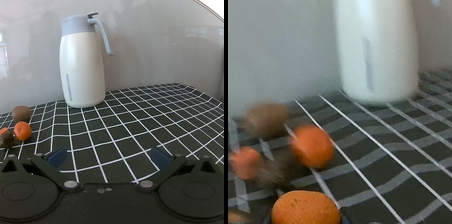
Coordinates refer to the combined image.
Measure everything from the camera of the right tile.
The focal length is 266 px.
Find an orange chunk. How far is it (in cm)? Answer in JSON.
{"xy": [245, 160], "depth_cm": 27.0}
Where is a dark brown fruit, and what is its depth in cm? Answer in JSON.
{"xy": [277, 173], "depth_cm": 23.6}
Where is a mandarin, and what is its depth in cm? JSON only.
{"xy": [306, 221], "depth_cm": 12.1}
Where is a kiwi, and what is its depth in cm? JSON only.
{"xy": [266, 119], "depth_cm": 32.9}
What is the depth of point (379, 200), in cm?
22.0
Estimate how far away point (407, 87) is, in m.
0.381
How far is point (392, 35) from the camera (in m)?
0.335
